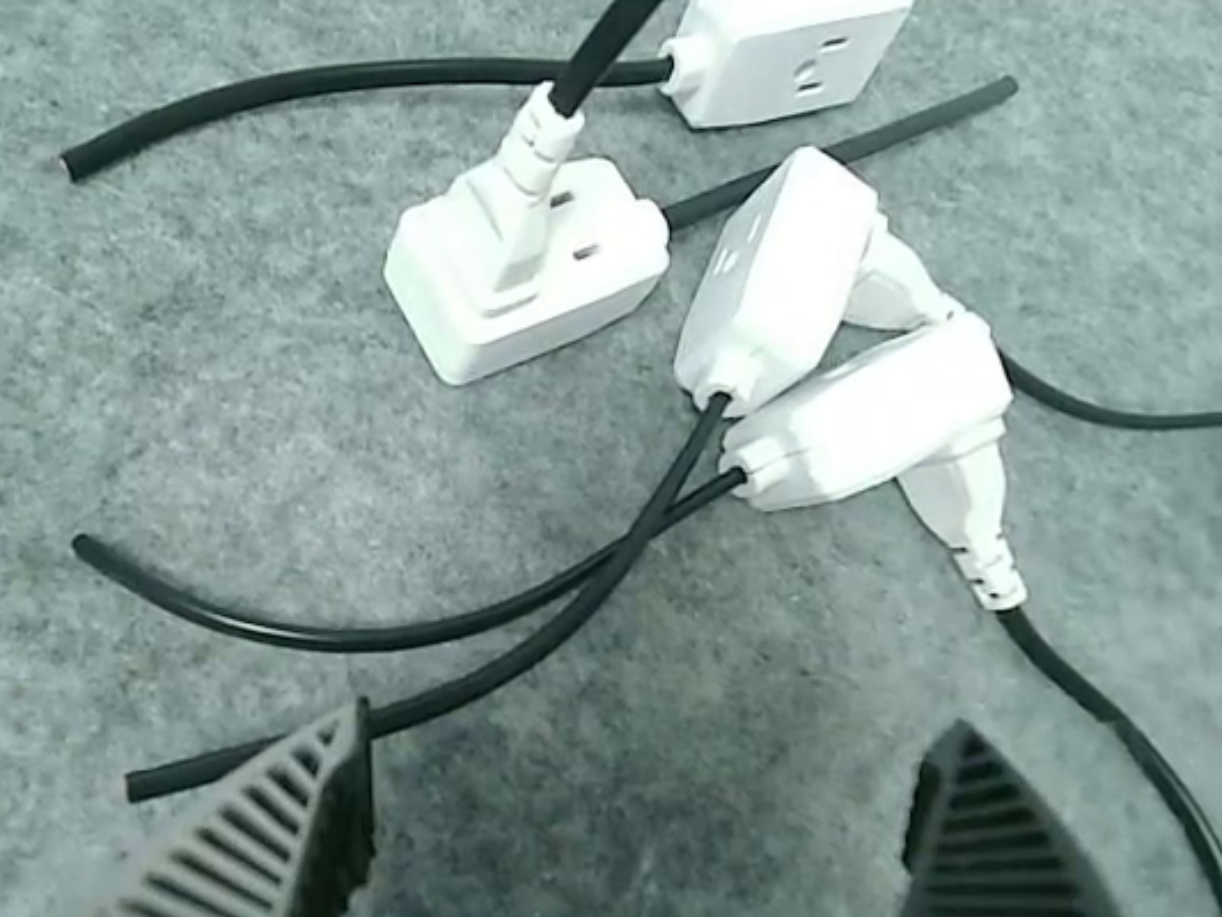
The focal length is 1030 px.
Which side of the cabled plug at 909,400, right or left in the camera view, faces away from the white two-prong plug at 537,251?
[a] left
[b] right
[b]
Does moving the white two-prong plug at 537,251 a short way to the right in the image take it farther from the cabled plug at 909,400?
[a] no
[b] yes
[a]
